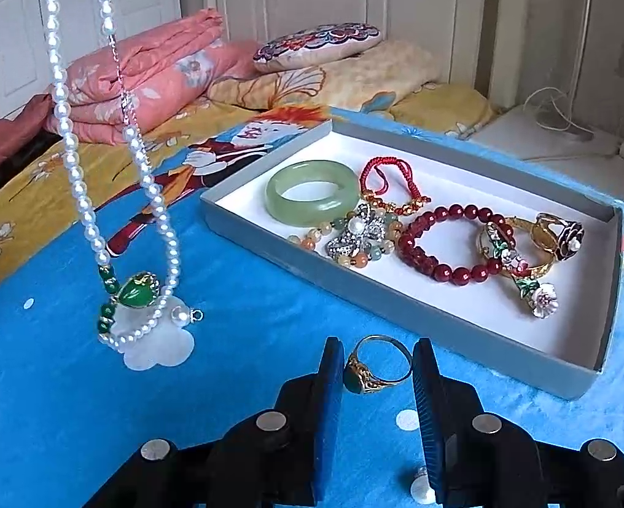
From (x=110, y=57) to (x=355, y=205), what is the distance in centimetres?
105.7

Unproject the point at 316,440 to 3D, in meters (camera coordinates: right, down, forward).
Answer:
(0.000, 0.040, 0.076)

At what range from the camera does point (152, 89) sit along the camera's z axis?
0.945 metres

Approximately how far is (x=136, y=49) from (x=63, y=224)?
0.571m

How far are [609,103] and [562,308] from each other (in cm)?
87.4

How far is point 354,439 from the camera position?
0.167 meters

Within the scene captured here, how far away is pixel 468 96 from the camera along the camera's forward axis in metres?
0.875

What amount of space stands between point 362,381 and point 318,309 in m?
0.111

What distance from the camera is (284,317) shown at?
0.753ft

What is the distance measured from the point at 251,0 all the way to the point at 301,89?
92.1 cm

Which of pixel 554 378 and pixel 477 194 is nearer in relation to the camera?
pixel 554 378

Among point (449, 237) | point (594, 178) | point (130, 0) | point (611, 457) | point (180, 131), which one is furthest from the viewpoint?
point (130, 0)

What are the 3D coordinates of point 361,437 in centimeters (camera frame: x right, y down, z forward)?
(2.1, 8.9, 16.7)

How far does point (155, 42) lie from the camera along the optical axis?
95.1 centimetres

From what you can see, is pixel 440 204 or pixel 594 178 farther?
pixel 594 178

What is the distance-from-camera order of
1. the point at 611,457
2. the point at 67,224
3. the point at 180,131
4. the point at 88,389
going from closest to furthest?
1. the point at 611,457
2. the point at 88,389
3. the point at 67,224
4. the point at 180,131

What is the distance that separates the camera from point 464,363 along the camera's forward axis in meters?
0.188

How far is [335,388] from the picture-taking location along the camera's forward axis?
0.327 feet

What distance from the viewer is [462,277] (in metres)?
0.221

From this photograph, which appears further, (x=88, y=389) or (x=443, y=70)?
(x=443, y=70)

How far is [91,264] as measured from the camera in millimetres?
296

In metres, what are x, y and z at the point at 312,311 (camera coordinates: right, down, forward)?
(0.000, 0.035, 0.230)

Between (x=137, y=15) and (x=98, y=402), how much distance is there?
2.251 metres
